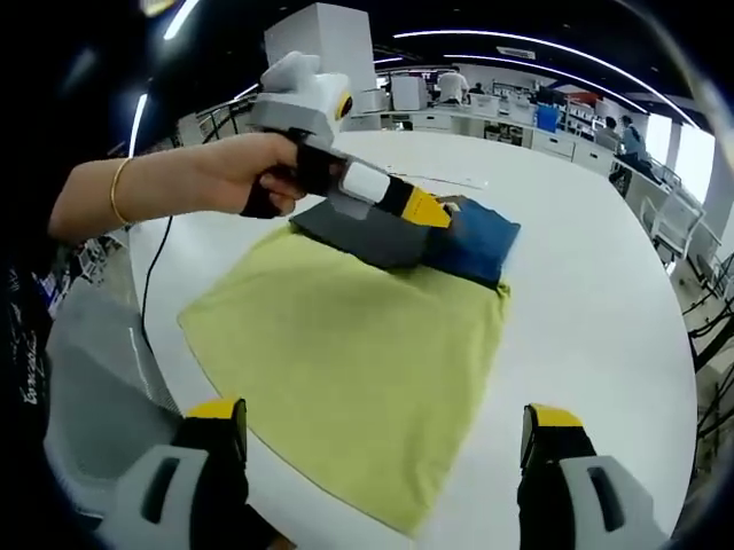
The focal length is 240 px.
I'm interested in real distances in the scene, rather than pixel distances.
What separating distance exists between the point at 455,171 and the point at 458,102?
4242 millimetres

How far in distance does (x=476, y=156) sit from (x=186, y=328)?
2.545 ft

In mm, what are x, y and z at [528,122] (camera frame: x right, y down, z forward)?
(1338, -1555, 1471)

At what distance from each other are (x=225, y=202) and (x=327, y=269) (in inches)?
6.01

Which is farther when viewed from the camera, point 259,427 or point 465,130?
point 465,130

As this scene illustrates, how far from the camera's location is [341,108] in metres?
0.15

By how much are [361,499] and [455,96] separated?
4775mm

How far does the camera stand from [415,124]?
1.91 meters

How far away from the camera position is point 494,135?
344.5 centimetres

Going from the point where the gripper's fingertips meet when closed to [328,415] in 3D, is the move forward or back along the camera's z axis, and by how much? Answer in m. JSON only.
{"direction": "forward", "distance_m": 0.037}

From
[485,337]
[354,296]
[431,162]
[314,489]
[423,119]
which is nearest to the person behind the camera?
[314,489]

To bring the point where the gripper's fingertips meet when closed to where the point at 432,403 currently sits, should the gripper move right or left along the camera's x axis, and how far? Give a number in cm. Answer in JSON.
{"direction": "right", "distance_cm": 2.8}

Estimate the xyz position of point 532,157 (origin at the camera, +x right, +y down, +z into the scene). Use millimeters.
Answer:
(521, -465, 611)

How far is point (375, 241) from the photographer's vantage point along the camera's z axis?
30.7 cm

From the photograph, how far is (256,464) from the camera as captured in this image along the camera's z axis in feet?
0.44

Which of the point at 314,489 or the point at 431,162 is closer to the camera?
the point at 314,489

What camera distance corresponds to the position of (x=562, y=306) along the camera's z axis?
20.7cm

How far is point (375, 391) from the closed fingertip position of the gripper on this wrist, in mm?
55

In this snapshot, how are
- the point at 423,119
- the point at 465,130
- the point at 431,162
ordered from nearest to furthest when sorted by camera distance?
the point at 431,162
the point at 423,119
the point at 465,130

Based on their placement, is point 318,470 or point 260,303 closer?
point 318,470

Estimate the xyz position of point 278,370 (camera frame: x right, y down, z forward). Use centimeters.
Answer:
(-9.1, 6.9, 19.4)

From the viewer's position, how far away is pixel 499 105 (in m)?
1.50

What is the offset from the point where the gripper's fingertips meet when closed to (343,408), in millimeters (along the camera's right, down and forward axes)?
(-39, 32, 40)

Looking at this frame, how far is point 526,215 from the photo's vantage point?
336 millimetres

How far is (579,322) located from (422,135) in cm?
93.2

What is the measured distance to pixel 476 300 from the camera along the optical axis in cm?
22.6

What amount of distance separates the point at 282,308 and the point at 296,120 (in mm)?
186
